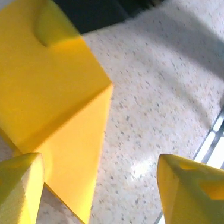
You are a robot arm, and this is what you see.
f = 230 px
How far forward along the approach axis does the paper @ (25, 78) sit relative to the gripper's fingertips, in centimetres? Approximately 9.2cm.
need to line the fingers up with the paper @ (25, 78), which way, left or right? Easy: left.
